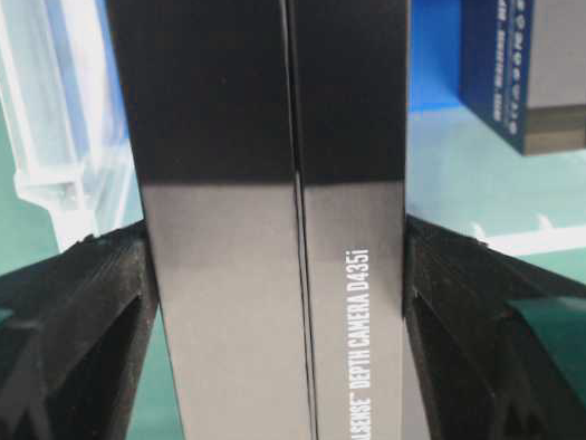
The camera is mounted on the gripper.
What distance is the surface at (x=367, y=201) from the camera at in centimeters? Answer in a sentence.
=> I'd say 15.1 centimeters.
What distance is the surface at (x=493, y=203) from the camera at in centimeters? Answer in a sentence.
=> I'd say 33.5 centimeters.
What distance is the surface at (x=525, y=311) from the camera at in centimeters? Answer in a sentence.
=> I'd say 10.4 centimeters.
